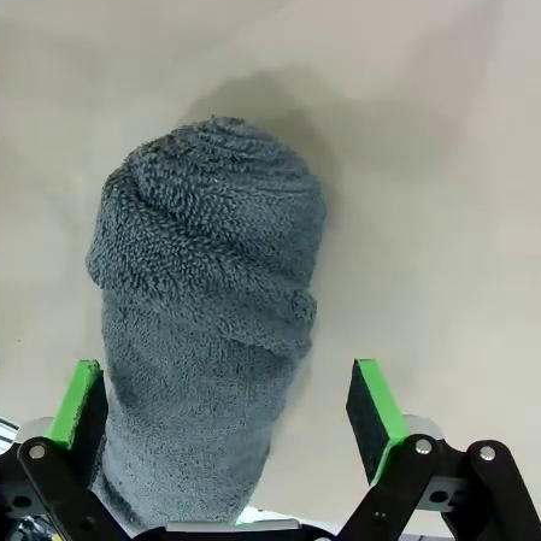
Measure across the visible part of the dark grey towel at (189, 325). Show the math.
Actual size ≈ 6.8 cm
Endpoints: (101, 316), (311, 338)
Apparent size = √((311 − 101)² + (338 − 316)²) = 211 px
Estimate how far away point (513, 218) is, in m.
0.16
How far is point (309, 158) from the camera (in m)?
0.16
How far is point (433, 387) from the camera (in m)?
0.20
